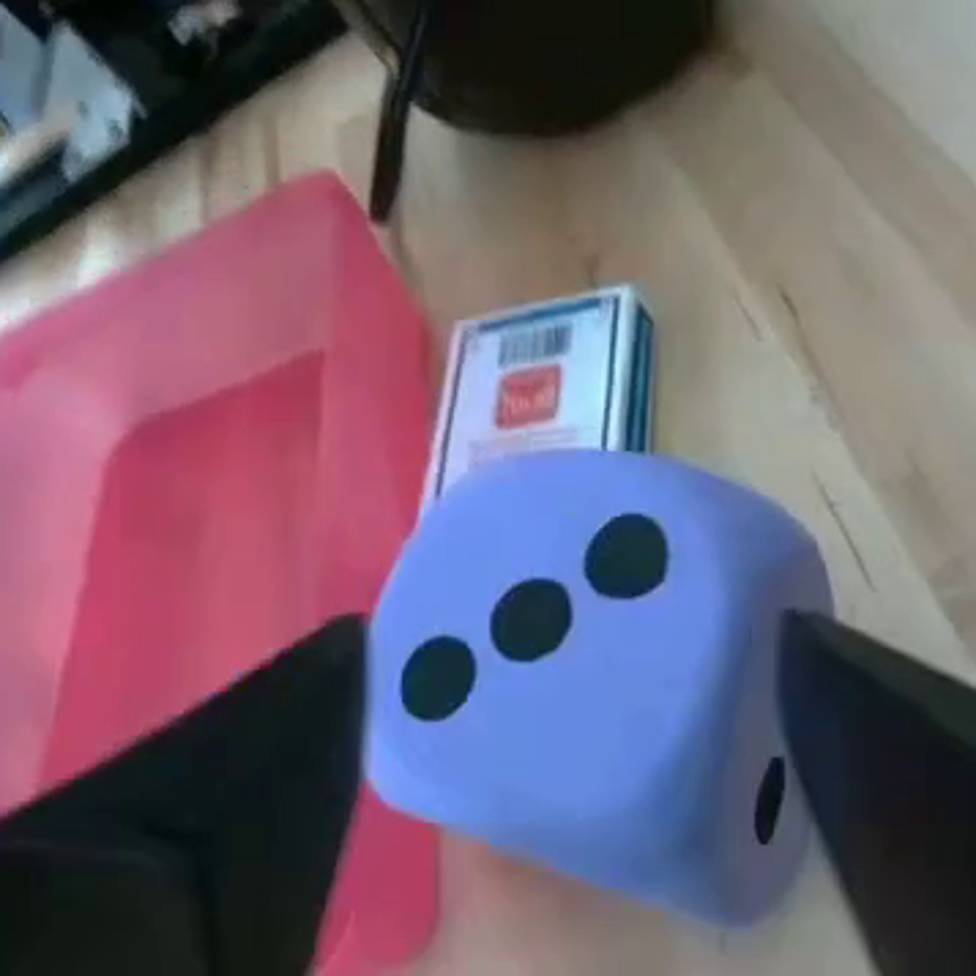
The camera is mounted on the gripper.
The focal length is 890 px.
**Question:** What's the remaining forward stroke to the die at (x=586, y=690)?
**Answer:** 0.036 metres

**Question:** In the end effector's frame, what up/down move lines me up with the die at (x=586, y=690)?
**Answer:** 0.029 metres down

